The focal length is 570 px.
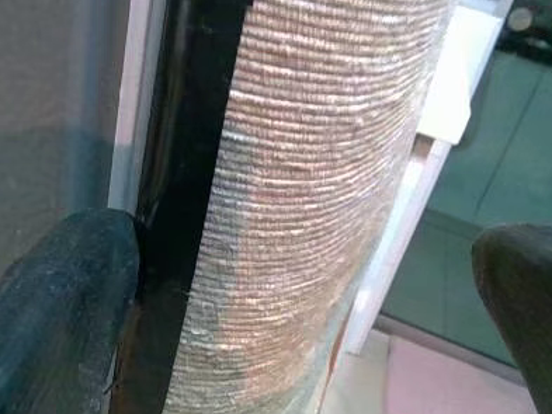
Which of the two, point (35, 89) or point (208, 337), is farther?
point (208, 337)

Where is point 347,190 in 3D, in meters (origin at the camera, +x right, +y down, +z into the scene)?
(0.013, -0.003, 0.105)

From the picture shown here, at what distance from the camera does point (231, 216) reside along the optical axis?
0.325 feet

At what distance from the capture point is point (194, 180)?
0.093 m

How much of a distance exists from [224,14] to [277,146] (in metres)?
0.023

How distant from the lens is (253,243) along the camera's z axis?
10.2 centimetres

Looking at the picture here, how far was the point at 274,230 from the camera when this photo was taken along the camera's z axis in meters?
0.101

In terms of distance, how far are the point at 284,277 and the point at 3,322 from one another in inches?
2.20

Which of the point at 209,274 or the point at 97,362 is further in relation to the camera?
the point at 209,274

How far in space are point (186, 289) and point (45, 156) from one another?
34 millimetres

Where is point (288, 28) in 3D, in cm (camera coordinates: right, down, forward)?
(0.2, -2.6, 8.2)

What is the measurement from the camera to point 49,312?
6.5 centimetres

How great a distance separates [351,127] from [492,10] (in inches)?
35.91

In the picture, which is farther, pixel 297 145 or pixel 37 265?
pixel 297 145

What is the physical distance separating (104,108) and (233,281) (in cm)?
4.0

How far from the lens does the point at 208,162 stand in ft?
0.299

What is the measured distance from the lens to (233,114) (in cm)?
9.0

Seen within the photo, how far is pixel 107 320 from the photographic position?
0.272ft

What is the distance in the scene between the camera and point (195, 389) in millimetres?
126

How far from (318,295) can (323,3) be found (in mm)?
61

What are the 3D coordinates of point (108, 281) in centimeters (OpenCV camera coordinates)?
(-2.5, 1.1, 8.3)
